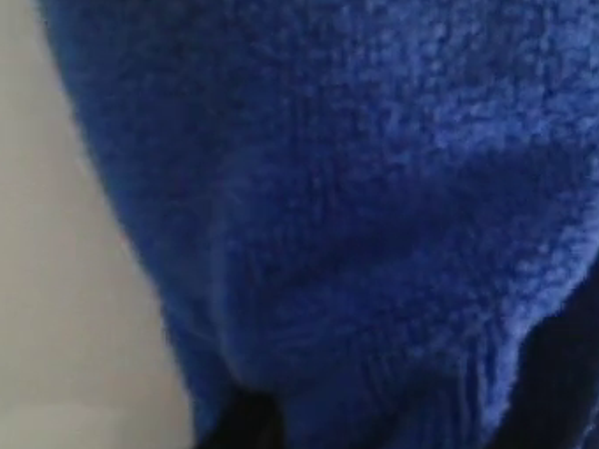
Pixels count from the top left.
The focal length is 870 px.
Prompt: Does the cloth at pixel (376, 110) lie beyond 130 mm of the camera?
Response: no

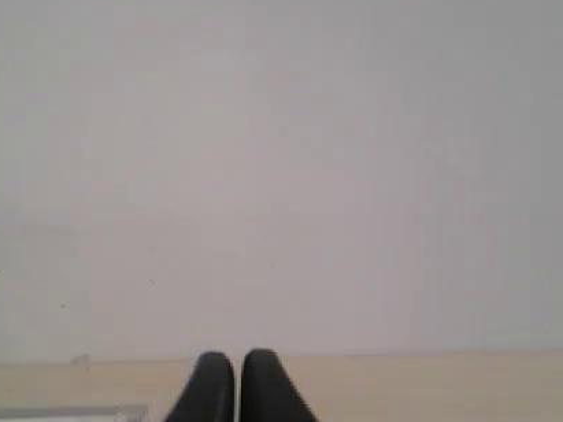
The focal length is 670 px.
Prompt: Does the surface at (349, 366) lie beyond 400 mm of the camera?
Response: yes

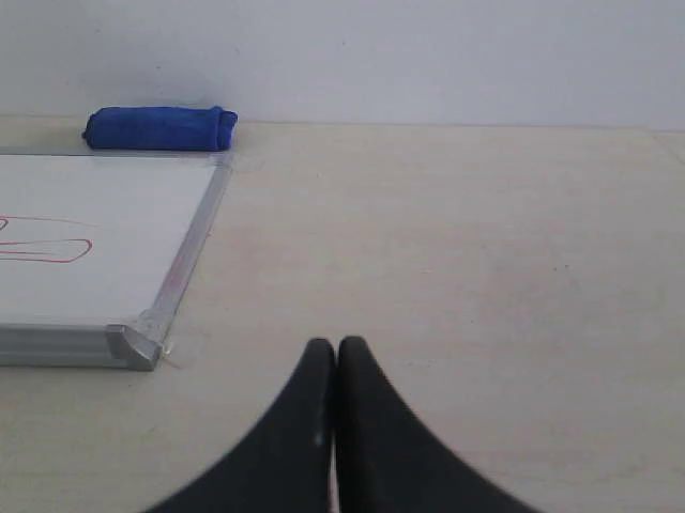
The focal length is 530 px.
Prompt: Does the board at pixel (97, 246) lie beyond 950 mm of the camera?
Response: no

